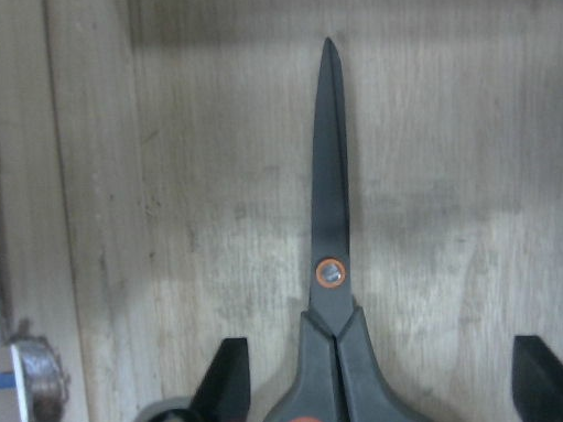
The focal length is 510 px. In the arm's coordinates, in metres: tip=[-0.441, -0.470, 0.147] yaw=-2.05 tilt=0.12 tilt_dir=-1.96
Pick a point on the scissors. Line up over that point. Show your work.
Scissors: pixel (339, 395)
Spot straight below the gripper: (366, 365)
Offset right in the image ≈ -0.010 m
Offset up in the image ≈ -0.012 m
Image right, in the arm's axes = (cos(yaw), sin(yaw)) = (cos(-2.05), sin(-2.05)) = (-0.461, -0.887)
Image up, in the arm's axes = (-sin(yaw), cos(yaw)) = (0.887, -0.461)
Move = offset right * image right + offset up * image up = -0.010 * (-0.461, -0.887) + (-0.012) * (0.887, -0.461) = (-0.006, 0.014) m
Target = tip + move = (-0.441, -0.470) + (-0.006, 0.014) = (-0.447, -0.456) m
Length of the move = sqrt((-0.006)^2 + 0.014^2) = 0.015 m
Lined up before the move (within 0.02 m)? 0.015 < 0.02, so yes
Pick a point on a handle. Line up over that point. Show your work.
Handle: pixel (315, 401)
Spot straight below the gripper: (366, 365)
Offset right in the image ≈ -0.018 m
Offset up in the image ≈ -0.013 m
Image right, in the arm's axes = (cos(yaw), sin(yaw)) = (cos(-2.05), sin(-2.05)) = (-0.461, -0.887)
Image up, in the arm's axes = (-sin(yaw), cos(yaw)) = (0.887, -0.461)
Move = offset right * image right + offset up * image up = -0.018 * (-0.461, -0.887) + (-0.013) * (0.887, -0.461) = (-0.003, 0.022) m
Target = tip + move = (-0.441, -0.470) + (-0.003, 0.022) = (-0.444, -0.448) m
Length of the move = sqrt((-0.003)^2 + 0.022^2) = 0.022 m
Lined up before the move (within 0.02 m)? 0.022 >= 0.02, so no
